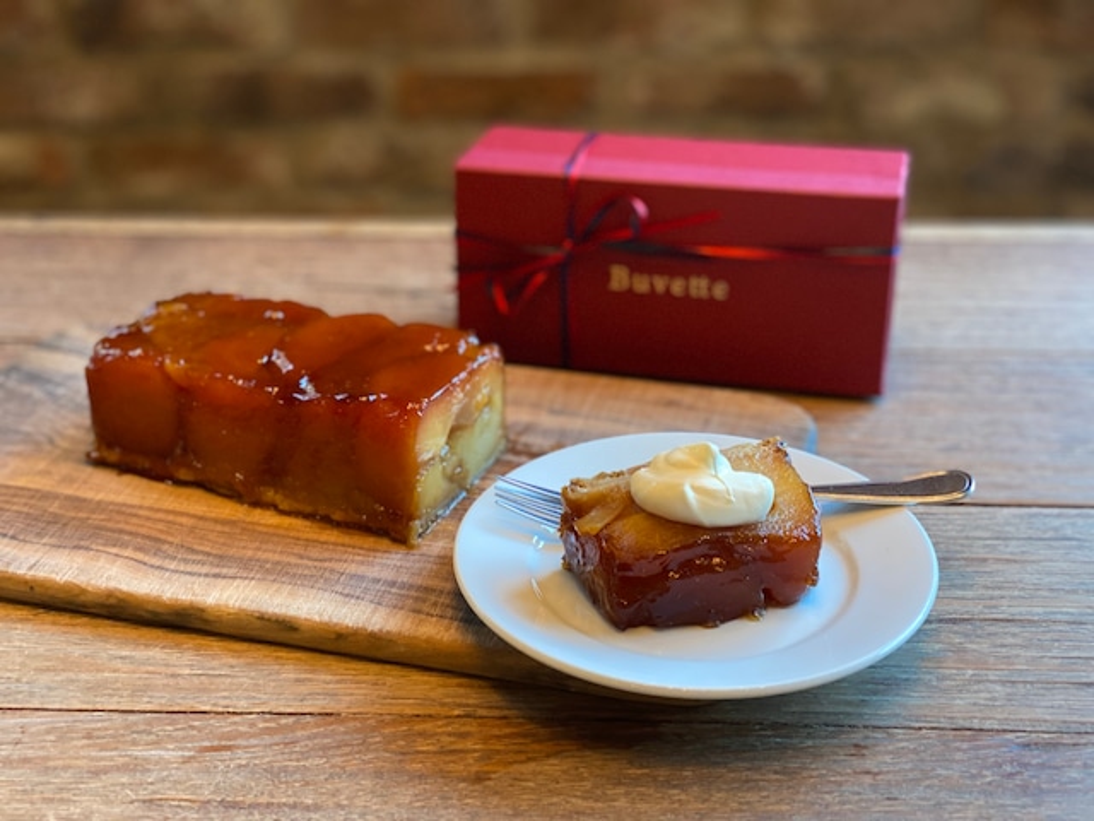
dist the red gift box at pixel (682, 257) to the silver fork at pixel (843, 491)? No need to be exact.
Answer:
About 19 centimeters, straight-line.
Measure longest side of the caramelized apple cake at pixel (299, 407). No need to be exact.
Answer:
Around 18 centimeters long.
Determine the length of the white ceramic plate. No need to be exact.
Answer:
About 17 centimeters.
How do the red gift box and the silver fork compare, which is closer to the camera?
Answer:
That would be the silver fork.
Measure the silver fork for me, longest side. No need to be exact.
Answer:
Approximately 19 centimeters.
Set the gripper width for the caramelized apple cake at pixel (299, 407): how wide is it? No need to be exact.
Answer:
Approximately 9 centimeters.
